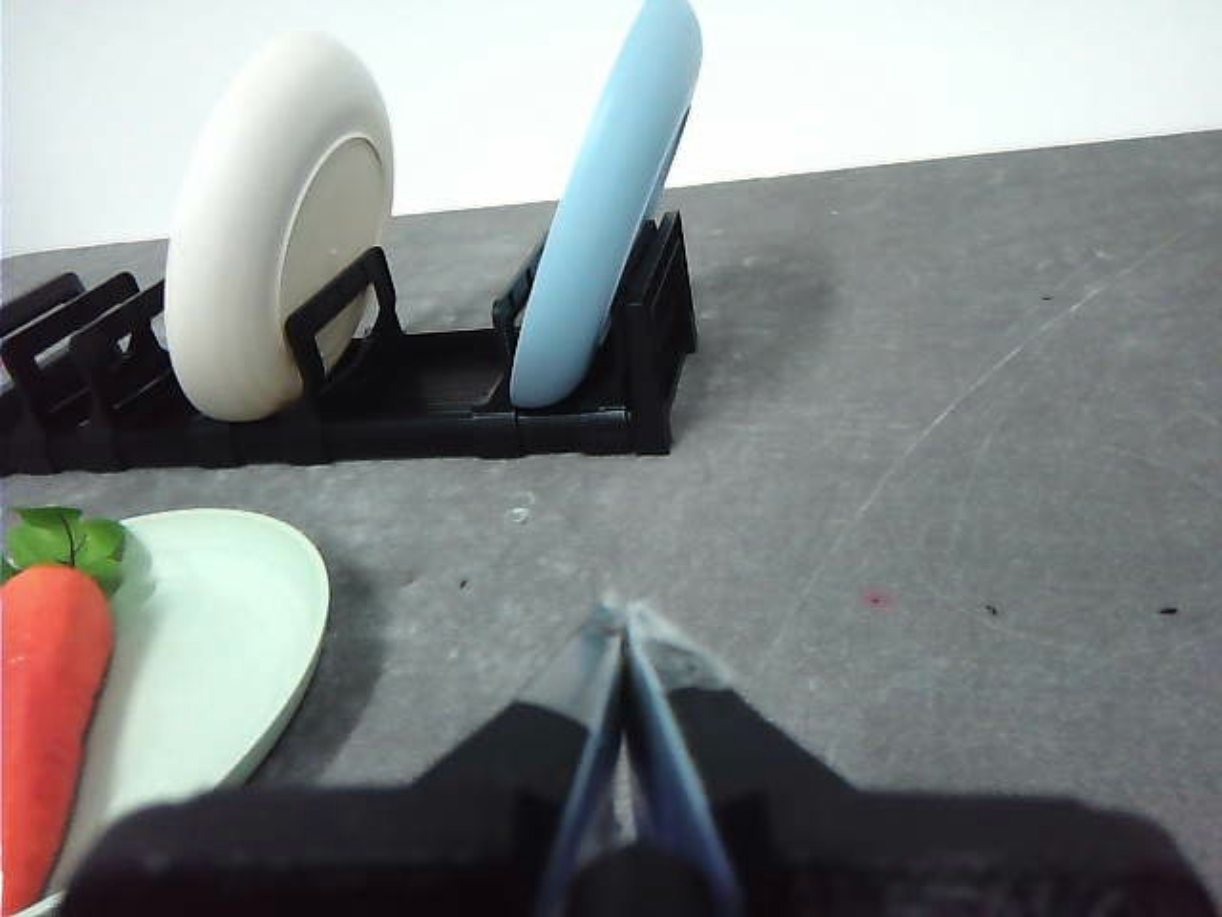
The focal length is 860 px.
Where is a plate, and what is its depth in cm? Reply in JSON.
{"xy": [291, 176], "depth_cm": 36.9}
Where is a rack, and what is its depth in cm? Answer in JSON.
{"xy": [96, 402], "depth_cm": 45.2}
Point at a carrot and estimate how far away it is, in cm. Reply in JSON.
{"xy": [58, 635], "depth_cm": 30.5}
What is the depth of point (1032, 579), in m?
0.294
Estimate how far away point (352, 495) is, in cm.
41.3
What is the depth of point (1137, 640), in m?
0.266
